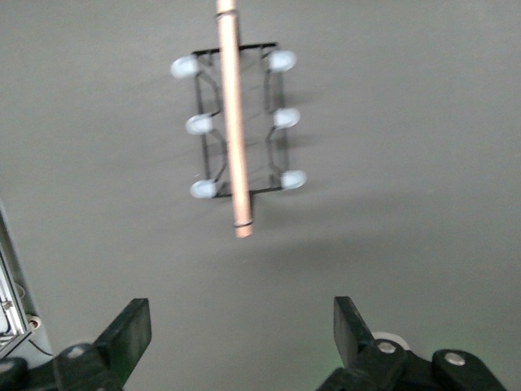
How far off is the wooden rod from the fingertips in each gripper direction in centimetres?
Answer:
left by 2.6 cm; up by 22.6 cm; forward by 16.8 cm
